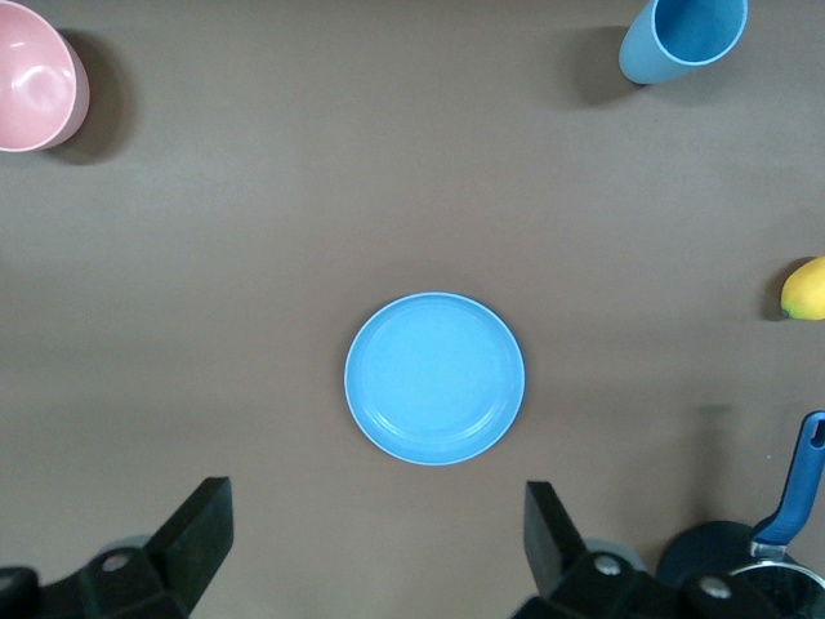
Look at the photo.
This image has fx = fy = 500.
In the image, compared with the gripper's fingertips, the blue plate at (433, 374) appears higher.
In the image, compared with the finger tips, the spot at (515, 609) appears lower.
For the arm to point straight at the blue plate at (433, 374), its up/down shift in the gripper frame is 6 centimetres down.
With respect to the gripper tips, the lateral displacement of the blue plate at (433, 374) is 3 centimetres to the right.
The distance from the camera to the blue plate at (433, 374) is 57 centimetres.
